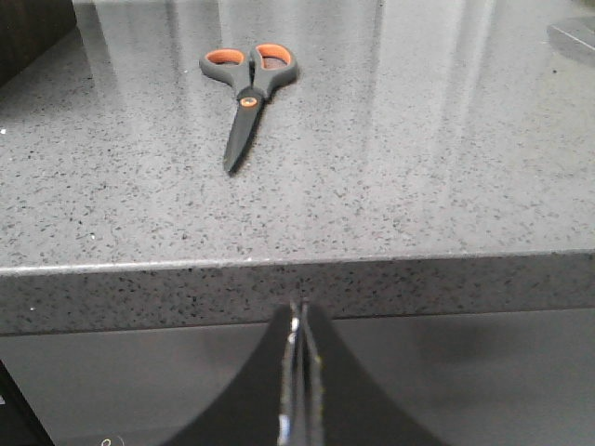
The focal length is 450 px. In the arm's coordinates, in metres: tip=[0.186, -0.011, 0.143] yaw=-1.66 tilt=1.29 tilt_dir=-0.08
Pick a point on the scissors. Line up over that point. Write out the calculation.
Scissors: pixel (255, 73)
Going straight down, the gripper lands at: (309, 420)
Offset right in the picture ≈ -0.031 m
Offset up in the picture ≈ 0.266 m
Picture right, in the arm's axes = (cos(yaw), sin(yaw)) = (cos(-1.66), sin(-1.66)) = (-0.089, -0.996)
Picture up, in the arm's axes = (-sin(yaw), cos(yaw)) = (0.996, -0.089)
Move = offset right · picture right + offset up · picture up = -0.031 · (-0.089, -0.996) + 0.266 · (0.996, -0.089) = (0.268, 0.007) m
New position = tip + move = (0.186, -0.011) + (0.268, 0.007) = (0.454, -0.004) m
Distance to move = √(0.268² + 0.007²) = 0.268 m
Already lined up (within 0.02 m)? 0.268 ≥ 0.02, so no
